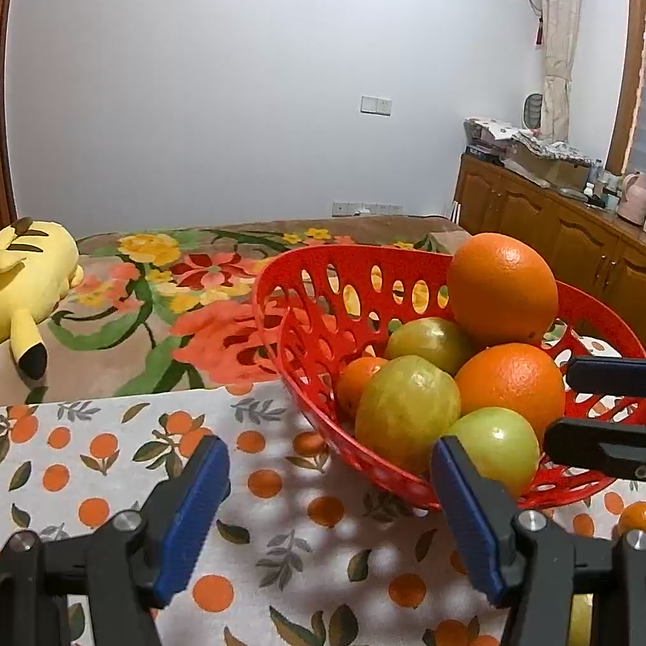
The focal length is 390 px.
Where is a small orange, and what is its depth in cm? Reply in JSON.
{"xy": [348, 385], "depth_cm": 24.6}
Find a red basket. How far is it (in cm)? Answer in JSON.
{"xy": [305, 291], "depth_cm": 26.3}
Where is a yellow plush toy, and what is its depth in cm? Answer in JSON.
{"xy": [27, 268], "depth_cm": 61.2}
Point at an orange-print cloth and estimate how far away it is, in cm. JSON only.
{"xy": [330, 614], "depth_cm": 16.0}
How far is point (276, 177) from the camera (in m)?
1.88
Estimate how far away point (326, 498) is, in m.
0.22
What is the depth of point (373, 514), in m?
0.21
